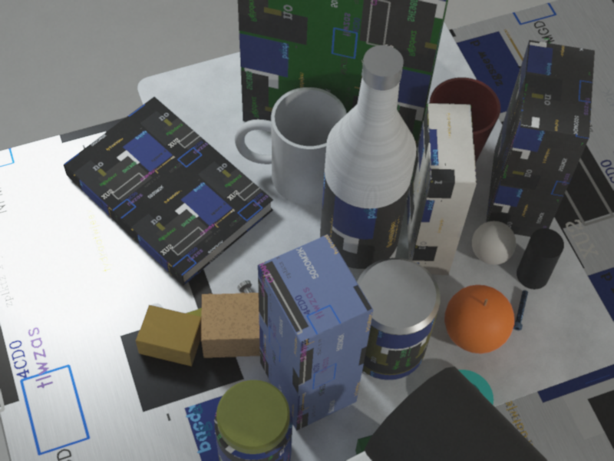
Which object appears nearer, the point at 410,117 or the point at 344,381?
the point at 344,381

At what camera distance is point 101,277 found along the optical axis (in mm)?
1044

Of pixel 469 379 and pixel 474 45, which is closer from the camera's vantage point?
pixel 469 379

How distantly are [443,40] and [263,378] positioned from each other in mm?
453

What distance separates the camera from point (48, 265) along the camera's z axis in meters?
1.049

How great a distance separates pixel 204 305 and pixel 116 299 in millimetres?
101

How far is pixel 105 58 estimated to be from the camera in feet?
6.539

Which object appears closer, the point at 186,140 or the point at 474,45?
the point at 186,140

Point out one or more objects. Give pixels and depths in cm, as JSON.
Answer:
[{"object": "jar", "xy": [253, 423], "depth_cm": 86.3}, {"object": "mug", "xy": [301, 127], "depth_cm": 109.2}]

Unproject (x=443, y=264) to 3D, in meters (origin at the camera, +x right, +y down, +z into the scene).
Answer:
(0.133, 0.033, 1.035)

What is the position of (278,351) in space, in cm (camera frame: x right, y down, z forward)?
(-2.4, 10.1, 89.8)

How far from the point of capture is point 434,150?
0.923 metres

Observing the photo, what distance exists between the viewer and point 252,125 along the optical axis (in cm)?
103.4

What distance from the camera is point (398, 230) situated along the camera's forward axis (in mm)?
984

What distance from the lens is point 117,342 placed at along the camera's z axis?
101.0cm

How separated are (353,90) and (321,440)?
1.108 feet

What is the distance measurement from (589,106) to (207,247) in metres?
0.380

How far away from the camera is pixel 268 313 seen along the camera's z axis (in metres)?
0.871
